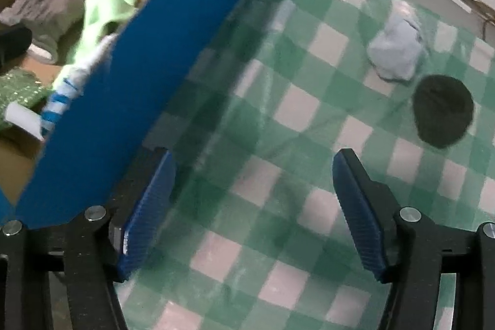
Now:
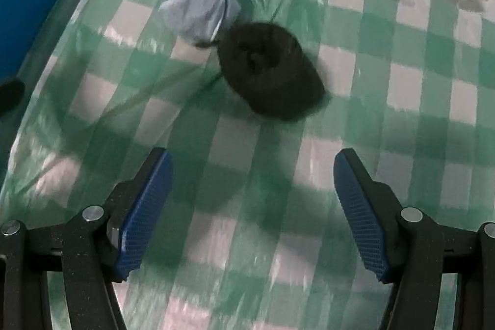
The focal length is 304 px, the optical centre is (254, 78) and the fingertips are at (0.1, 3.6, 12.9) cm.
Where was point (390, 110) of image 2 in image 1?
[494, 149]
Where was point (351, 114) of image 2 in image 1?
[473, 148]
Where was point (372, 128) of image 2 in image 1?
[482, 160]
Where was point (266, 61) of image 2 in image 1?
[448, 107]
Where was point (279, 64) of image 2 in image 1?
[463, 112]
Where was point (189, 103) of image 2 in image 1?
[377, 126]
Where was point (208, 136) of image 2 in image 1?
[389, 154]
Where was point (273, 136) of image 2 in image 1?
[429, 159]
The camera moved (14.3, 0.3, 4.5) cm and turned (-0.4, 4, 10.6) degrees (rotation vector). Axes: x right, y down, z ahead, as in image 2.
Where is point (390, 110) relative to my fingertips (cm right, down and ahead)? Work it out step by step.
Same point in image 1: (494, 149)
Lens distortion: too large to triangulate
Estimated depth ~ 21.0 cm
Right of the camera ~ 10.2 cm
Down from the camera ~ 2.4 cm
Offset = (right, down, depth) - fingertips = (10.2, 2.4, 21.0) - (0.1, 3.6, 12.9) = (10.1, -1.2, 8.1) cm
Between the fingers? no
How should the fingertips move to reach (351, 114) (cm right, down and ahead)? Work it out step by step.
Same point in image 1: (473, 148)
Lens distortion: too large to triangulate
Estimated depth ~ 21.0 cm
Right of the camera ~ 7.0 cm
Down from the camera ~ 2.6 cm
Offset = (right, down, depth) - fingertips = (7.0, 2.6, 21.0) - (0.1, 3.6, 12.9) = (6.9, -1.0, 8.1) cm
Between the fingers? no
